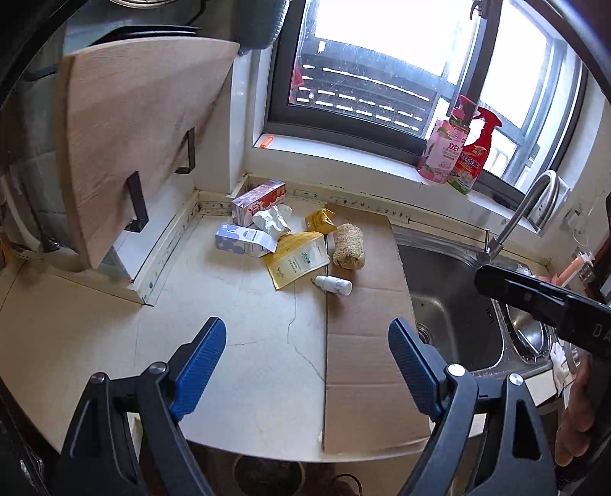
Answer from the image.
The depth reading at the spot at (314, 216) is 46 centimeters.
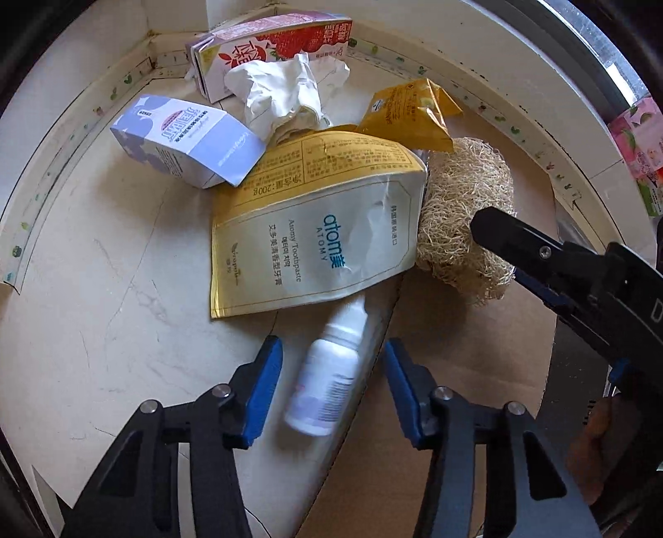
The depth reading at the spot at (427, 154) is 13 centimeters.
